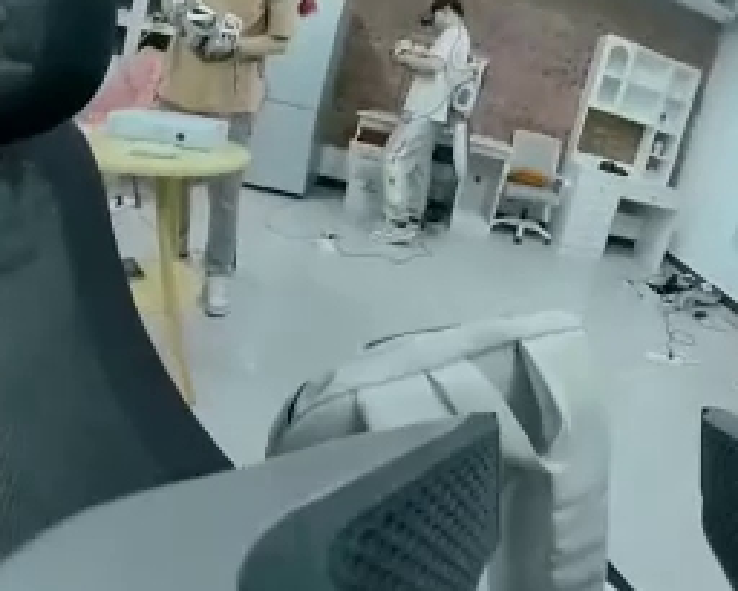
From the viewpoint of this photo, the spot at pixel (x=399, y=36) is 3.47 meters away.
Along the camera's viewing axis, the spot at pixel (x=627, y=373) is 1.85 meters out.
Taking depth into account, the spot at pixel (x=719, y=301) and the spot at pixel (x=399, y=36) are 3.59 meters apart.
